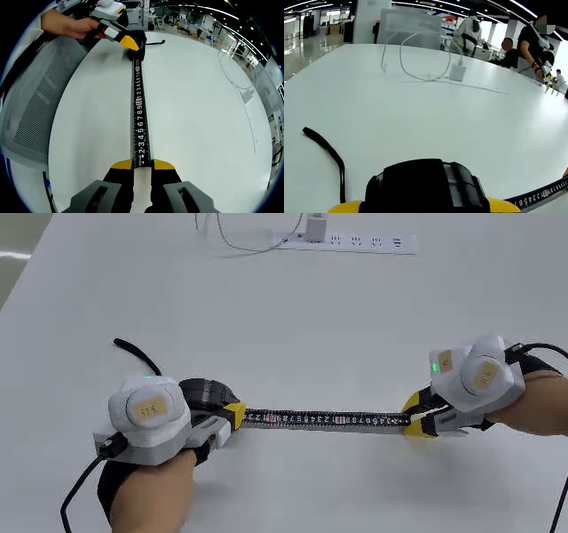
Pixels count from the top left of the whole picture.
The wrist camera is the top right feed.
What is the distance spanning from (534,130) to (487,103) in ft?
0.51

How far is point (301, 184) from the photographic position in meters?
0.12

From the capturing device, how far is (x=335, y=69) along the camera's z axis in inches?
17.30

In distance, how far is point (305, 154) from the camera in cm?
15.7

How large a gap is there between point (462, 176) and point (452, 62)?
768 millimetres

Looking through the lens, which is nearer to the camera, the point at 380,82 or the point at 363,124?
the point at 363,124

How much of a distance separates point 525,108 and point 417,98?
392 millimetres

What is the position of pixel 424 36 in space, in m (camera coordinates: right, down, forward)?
(-0.015, -0.537, 1.093)

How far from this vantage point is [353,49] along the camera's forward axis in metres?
0.73

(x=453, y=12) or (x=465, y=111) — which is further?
(x=453, y=12)

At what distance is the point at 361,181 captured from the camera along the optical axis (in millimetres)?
149

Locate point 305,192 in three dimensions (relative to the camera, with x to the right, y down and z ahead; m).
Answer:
(-0.137, 0.088, 0.113)

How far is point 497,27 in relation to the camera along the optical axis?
17.554 ft

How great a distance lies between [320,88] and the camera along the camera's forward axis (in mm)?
316

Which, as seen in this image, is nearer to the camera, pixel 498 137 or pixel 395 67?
pixel 498 137

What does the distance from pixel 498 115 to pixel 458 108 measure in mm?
111

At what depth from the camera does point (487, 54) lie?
120.49 inches
